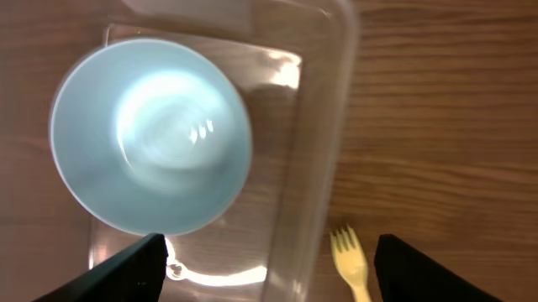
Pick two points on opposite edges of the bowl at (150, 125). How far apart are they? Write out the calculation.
True size ~ 12.0 cm
Opposite edges: (50, 136), (250, 136)
Apparent size = 250 - 50 = 200 px
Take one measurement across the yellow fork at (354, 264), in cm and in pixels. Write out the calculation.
True size ~ 2.6 cm
Opposite edges: (338, 270), (366, 261)
Apparent size = sqrt((366 - 338)**2 + (270 - 261)**2) = 29 px
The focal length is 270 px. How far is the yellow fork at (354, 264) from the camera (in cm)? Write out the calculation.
Distance = focal length * true size / apparent size = 270 * 2.6 / 29 = 24.2 cm
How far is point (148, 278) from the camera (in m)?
0.083
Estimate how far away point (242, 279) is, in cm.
24.9
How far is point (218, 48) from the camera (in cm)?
21.5
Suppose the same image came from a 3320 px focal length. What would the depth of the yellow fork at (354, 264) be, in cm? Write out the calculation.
Distance = focal length * true size / apparent size = 3320 * 2.6 / 29 = 297.7 cm
